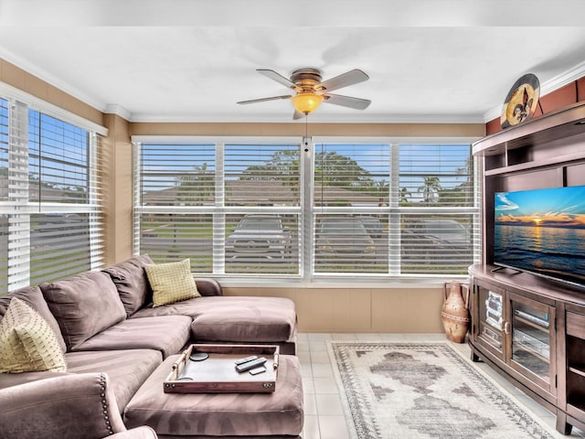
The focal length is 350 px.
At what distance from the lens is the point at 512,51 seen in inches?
96.3

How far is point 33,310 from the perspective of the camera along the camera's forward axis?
6.60 ft

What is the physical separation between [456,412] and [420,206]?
2303 mm

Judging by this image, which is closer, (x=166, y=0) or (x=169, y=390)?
(x=166, y=0)

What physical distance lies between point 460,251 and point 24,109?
4440 mm

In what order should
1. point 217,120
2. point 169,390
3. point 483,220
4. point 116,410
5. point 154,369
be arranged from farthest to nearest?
1. point 217,120
2. point 483,220
3. point 154,369
4. point 169,390
5. point 116,410

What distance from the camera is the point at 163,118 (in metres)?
4.11

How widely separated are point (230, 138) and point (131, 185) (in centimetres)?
130

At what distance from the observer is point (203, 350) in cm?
233

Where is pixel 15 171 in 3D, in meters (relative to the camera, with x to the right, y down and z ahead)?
(-2.08, -0.36, 2.65)

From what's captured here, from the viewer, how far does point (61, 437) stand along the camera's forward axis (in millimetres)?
1284

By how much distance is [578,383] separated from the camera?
2164 millimetres

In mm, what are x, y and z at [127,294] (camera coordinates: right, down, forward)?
(-1461, 668, 3113)

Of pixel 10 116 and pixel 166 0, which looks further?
pixel 10 116

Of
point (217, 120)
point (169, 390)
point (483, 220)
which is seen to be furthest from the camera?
point (217, 120)

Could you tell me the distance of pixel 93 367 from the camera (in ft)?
6.80

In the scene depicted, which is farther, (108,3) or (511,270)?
(511,270)

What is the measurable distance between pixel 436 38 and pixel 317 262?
2593mm

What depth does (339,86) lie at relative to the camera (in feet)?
8.08

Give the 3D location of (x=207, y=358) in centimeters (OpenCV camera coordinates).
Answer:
(-53, 88, 222)

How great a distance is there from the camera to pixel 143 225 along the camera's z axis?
4180mm

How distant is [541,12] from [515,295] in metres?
1.94

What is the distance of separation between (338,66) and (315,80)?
0.20 meters
